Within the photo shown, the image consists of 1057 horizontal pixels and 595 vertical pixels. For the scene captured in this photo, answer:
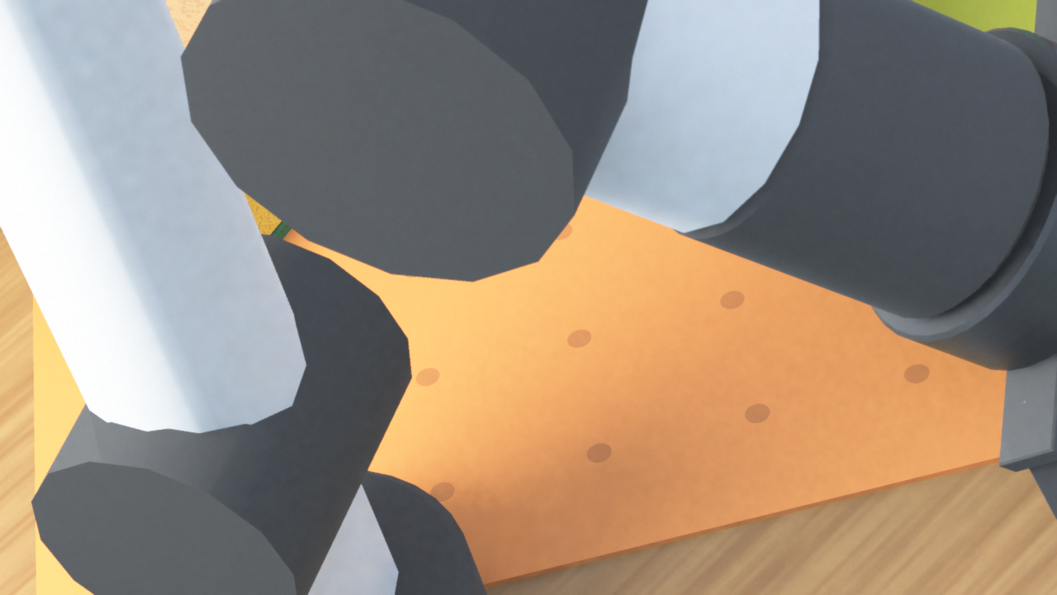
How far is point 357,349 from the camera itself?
1020mm

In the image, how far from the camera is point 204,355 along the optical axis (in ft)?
3.163

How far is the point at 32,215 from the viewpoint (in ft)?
3.030

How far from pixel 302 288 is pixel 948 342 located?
11.60 inches

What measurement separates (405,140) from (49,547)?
1.225 feet

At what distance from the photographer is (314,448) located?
999 millimetres

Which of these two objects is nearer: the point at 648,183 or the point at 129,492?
the point at 648,183

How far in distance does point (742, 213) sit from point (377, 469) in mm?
449

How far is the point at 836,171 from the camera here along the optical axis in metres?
0.726

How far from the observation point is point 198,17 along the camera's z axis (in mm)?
1322

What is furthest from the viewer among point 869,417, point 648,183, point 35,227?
point 869,417

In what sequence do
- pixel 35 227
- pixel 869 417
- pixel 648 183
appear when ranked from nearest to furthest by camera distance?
pixel 648 183 < pixel 35 227 < pixel 869 417

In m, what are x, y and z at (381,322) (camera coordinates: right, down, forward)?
(-0.044, 0.008, 1.031)

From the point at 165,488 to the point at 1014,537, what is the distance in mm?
277

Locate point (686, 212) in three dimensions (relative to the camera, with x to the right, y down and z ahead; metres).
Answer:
(0.034, -0.018, 0.731)

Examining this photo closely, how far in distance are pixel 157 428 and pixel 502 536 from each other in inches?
7.15

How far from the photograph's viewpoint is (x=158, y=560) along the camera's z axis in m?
1.007

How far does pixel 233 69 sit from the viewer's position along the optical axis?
68.6 centimetres

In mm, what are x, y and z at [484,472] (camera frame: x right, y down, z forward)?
(-15, 58, 1151)

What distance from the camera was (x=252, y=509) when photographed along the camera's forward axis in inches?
38.46

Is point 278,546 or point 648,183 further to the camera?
point 278,546

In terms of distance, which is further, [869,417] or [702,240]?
[869,417]

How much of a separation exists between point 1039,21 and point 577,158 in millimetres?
184
